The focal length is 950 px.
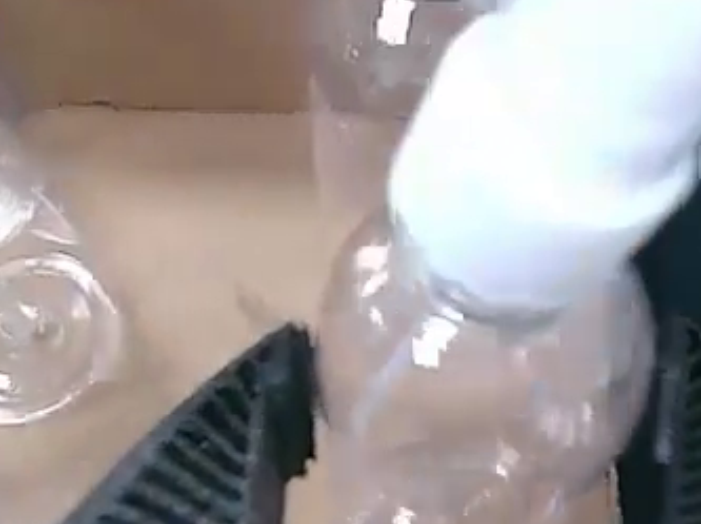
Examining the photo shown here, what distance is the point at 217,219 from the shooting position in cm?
23.7

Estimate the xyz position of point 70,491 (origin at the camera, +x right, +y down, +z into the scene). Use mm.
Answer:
(-58, 48, 209)

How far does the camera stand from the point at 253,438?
11.4cm

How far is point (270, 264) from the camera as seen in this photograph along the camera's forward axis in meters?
0.232

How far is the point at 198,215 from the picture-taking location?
0.238 meters

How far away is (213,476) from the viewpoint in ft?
0.355

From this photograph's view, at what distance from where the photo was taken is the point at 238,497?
0.346ft

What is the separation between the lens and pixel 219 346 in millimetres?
222

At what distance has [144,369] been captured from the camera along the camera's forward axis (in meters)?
0.220

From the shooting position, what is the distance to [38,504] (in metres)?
0.208
